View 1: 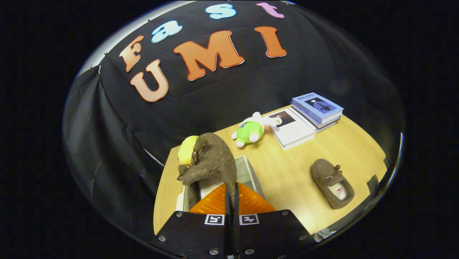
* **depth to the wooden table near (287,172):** 362 mm.
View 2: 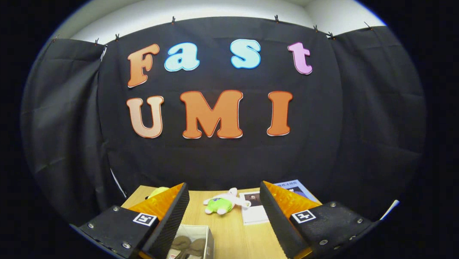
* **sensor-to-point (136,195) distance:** 650 mm.
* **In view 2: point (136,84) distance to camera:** 722 mm.
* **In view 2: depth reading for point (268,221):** 489 mm.
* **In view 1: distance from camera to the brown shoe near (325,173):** 241 mm.
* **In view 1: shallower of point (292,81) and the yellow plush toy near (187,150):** The yellow plush toy near (187,150).
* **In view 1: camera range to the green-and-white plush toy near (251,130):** 466 mm.
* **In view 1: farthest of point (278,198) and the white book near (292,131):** The white book near (292,131).
